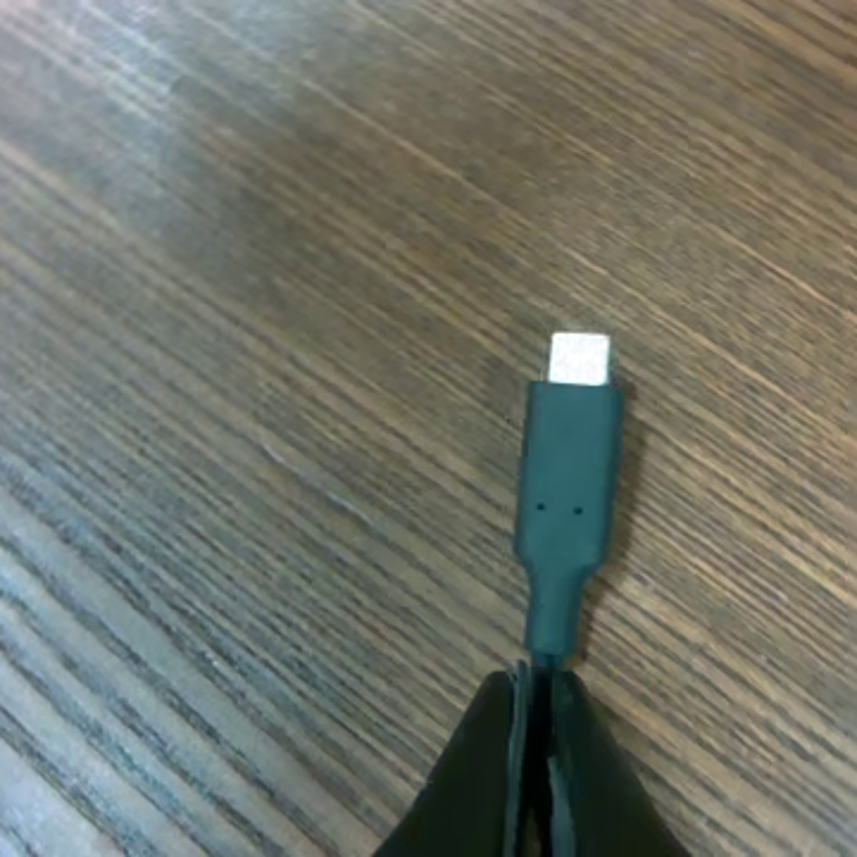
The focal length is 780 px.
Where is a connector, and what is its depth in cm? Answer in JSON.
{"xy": [572, 436], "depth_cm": 10.2}
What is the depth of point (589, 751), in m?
0.071
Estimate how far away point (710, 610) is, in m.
0.102
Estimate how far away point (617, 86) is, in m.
0.117
